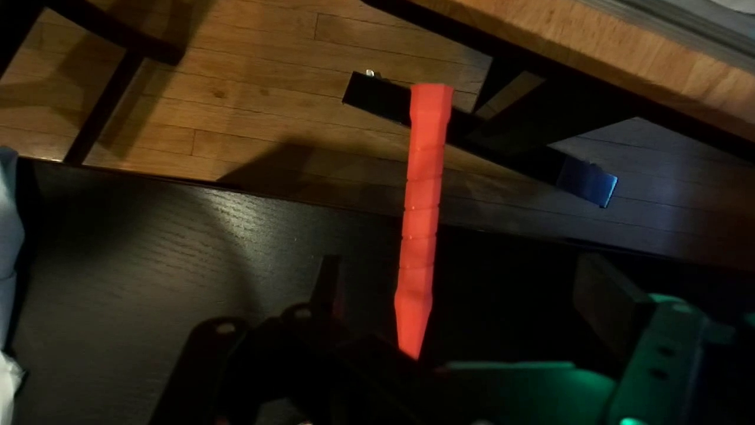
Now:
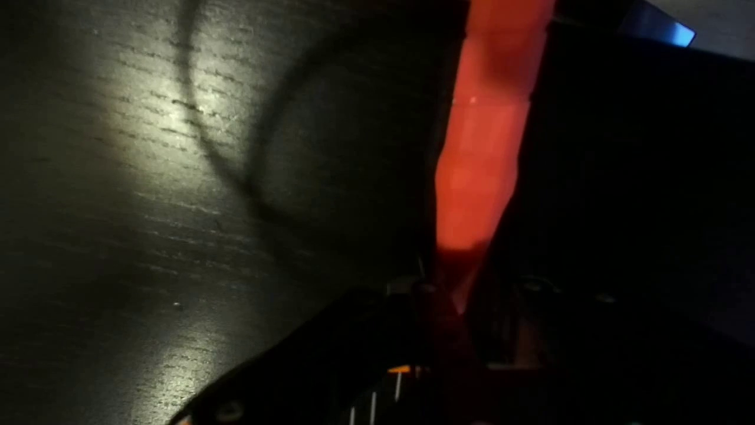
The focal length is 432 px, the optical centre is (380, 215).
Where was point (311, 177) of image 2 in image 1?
[361, 302]
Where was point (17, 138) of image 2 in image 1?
[214, 288]
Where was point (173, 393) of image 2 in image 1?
out of view
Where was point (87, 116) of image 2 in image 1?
[251, 276]
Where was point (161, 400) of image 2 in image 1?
out of view
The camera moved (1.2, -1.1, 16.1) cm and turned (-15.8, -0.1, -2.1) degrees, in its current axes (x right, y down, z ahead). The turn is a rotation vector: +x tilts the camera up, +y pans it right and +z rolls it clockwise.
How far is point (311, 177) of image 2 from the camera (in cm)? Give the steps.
Same point in image 1: (361, 302)
Lens distortion: small
Without the rotation = (361, 302) rotated by (15.8, 0.1, 2.1) degrees = (361, 181)
Shift in x = 361 − 311 = 50 px
Pixels from centre = 361 − 380 = -19 px
Depth = (focal length × move right − pixels from centre × move ahead) / shift = (432 × 1.2 − (-19) × 16.1) / 50 = (518.4 − (-305.9)) / 50 = 824.3 / 50 = 16.5 cm
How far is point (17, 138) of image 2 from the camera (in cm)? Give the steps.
Same point in image 1: (214, 288)
Lens distortion: small
Without the rotation = (214, 288) rotated by (15.8, 0.1, 2.1) degrees = (216, 162)
Shift in x = 216 − 17 = 199 px
Pixels from centre = 216 − 380 = -164 px
Depth = (focal length × move right − pixels from centre × move ahead) / shift = (432 × 1.2 − (-164) × 16.1) / 199 = (518.4 − (-2640.4)) / 199 = 3158.8 / 199 = 15.9 cm
